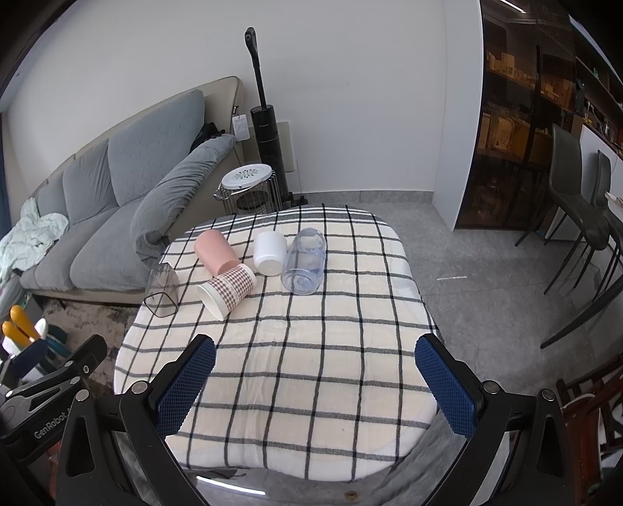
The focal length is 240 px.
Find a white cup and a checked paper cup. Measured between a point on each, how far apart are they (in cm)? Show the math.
White cup: pixel (270, 253), depth ≈ 42.7 cm
Checked paper cup: pixel (227, 291), depth ≈ 37.8 cm
Offset across the image ≈ 9.2 cm
Depth offset = 42.7 − 37.8 = 4.9 cm
Distance = √(offset across the image² + depth offset²) = √(9.2² + 4.9²) = 10.4 cm
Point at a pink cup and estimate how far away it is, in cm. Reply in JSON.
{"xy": [215, 252], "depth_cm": 44.0}
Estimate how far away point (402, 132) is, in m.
1.181
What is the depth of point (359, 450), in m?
0.234
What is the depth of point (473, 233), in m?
1.245
